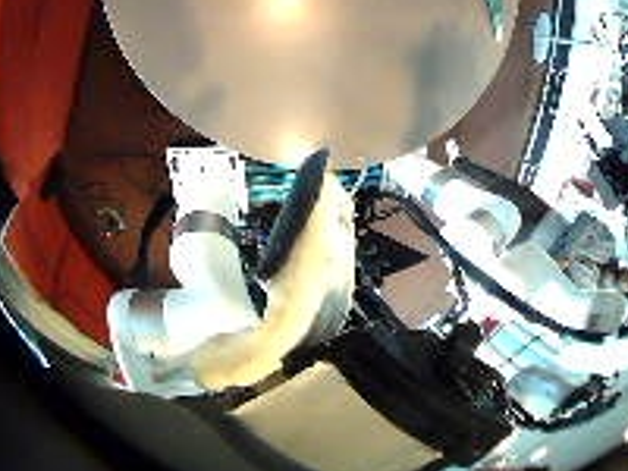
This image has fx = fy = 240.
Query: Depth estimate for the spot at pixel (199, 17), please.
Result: 19.9 cm.
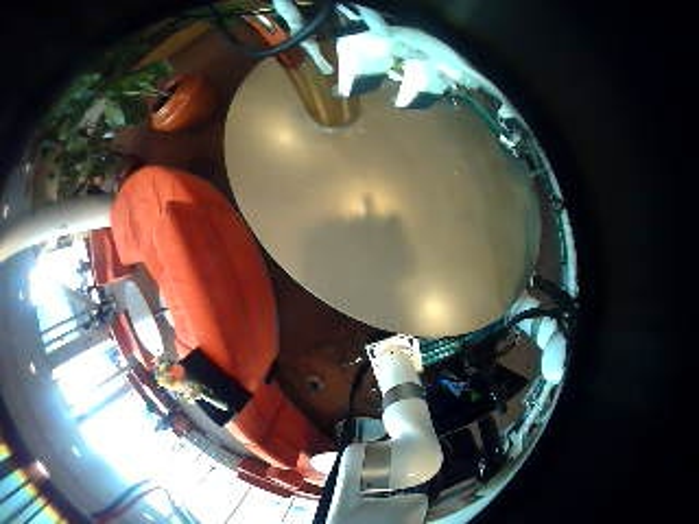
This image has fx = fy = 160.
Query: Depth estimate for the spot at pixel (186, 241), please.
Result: 62.0 cm.
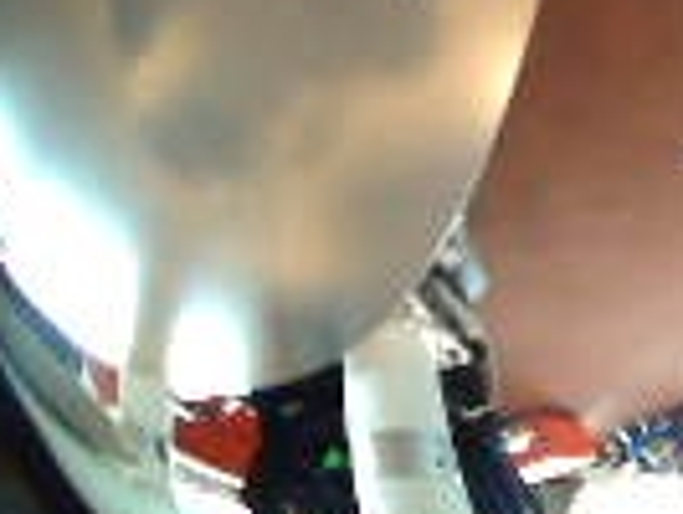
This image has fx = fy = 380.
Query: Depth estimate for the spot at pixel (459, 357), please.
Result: 51.8 cm.
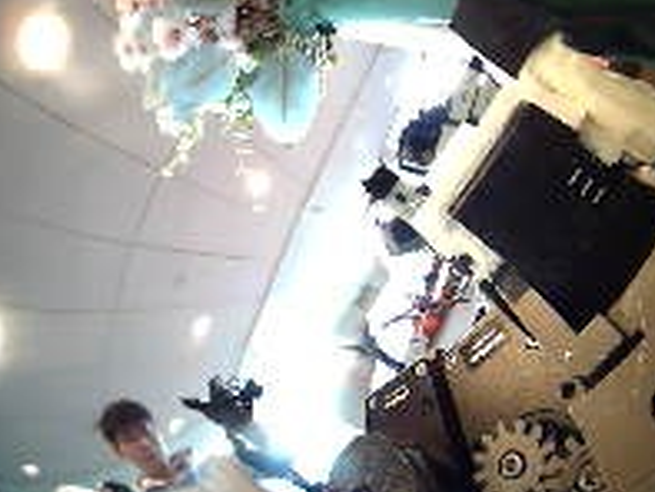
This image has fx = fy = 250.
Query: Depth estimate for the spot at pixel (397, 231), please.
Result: 20.6 cm.
